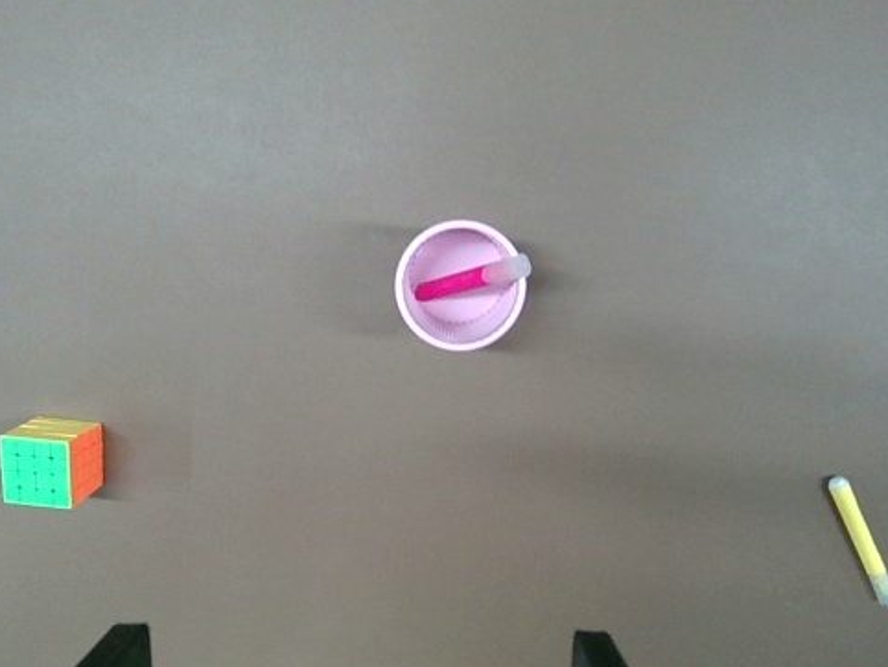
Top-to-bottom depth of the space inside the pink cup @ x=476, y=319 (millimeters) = 93
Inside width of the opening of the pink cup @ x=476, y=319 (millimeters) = 82
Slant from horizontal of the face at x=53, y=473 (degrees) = 2
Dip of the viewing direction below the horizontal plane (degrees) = 81
